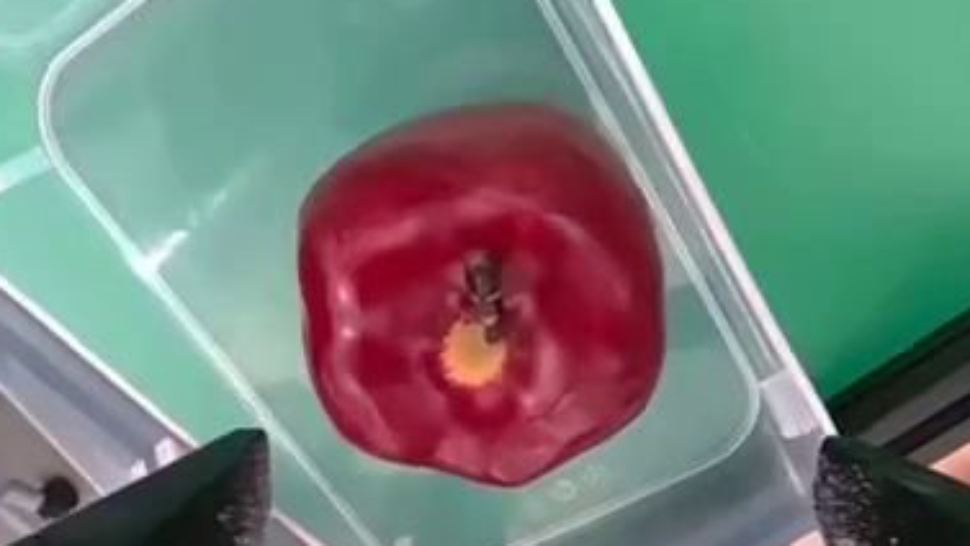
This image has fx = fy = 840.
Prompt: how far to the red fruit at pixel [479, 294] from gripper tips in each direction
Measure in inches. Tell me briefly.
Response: Move 0.4in to the left, 0.6in up and 1.0in forward.

